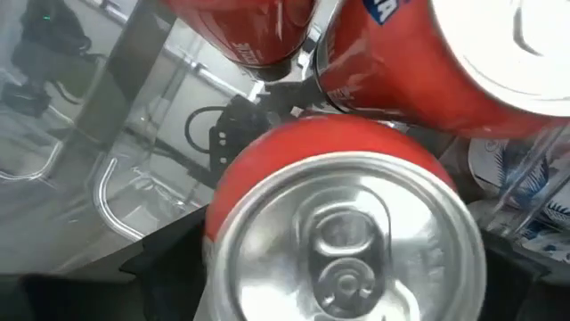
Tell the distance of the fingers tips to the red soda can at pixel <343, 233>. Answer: The gap is 1.8 inches.
